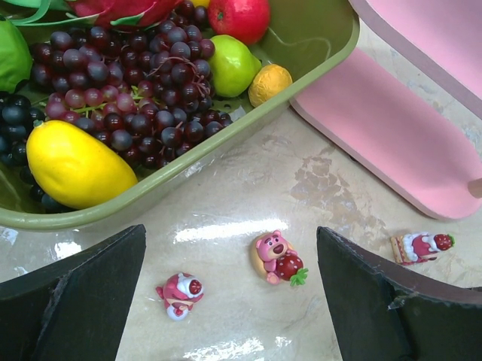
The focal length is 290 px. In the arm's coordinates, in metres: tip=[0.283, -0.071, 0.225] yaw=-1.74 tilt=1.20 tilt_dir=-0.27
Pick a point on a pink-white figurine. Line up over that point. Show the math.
Pink-white figurine: at (181, 293)
Where the gripper would land: (189, 263)
Error right in the picture ≈ -0.011 m
Error up in the picture ≈ -0.032 m
Picture right, in the arm's axes = (cos(yaw), sin(yaw)) = (cos(-1.74), sin(-1.74)) = (-0.168, -0.986)
Picture up, in the arm's axes = (-sin(yaw), cos(yaw)) = (0.986, -0.168)
Move = error right * picture right + error up * picture up = -0.011 * (-0.168, -0.986) + (-0.032) * (0.986, -0.168) = (-0.030, 0.016) m
Target = tip + move = (0.283, -0.071) + (-0.030, 0.016) = (0.253, -0.055) m
Distance to move = sqrt((-0.030)^2 + 0.016^2) = 0.034 m
Lined up already (within 0.02 m)? 0.034 >= 0.02, so no
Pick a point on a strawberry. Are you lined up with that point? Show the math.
Strawberry: at (277, 258)
Where the gripper would land: (189, 263)
Error right in the picture ≈ 0.096 m
Error up in the picture ≈ 0.005 m
Picture right, in the arm's axes = (cos(yaw), sin(yaw)) = (cos(-1.74), sin(-1.74)) = (-0.168, -0.986)
Picture up, in the arm's axes = (-sin(yaw), cos(yaw)) = (0.986, -0.168)
Move = error right * picture right + error up * picture up = 0.096 * (-0.168, -0.986) + 0.005 * (0.986, -0.168) = (-0.011, -0.095) m
Target = tip + move = (0.283, -0.071) + (-0.011, -0.095) = (0.272, -0.166) m
Distance to move = sqrt((-0.011)^2 + (-0.095)^2) = 0.096 m
Lined up (within 0.02 m)? 0.096 >= 0.02, so no
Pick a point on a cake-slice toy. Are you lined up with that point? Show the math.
Cake-slice toy: at (419, 247)
Where the gripper would land: (189, 263)
Error right in the picture ≈ 0.300 m
Error up in the picture ≈ 0.024 m
Picture right, in the arm's axes = (cos(yaw), sin(yaw)) = (cos(-1.74), sin(-1.74)) = (-0.168, -0.986)
Picture up, in the arm's axes = (-sin(yaw), cos(yaw)) = (0.986, -0.168)
Move = error right * picture right + error up * picture up = 0.300 * (-0.168, -0.986) + 0.024 * (0.986, -0.168) = (-0.027, -0.300) m
Target = tip + move = (0.283, -0.071) + (-0.027, -0.300) = (0.256, -0.371) m
Distance to move = sqrt((-0.027)^2 + (-0.300)^2) = 0.301 m
Lined up (within 0.02 m)? 0.301 >= 0.02, so no
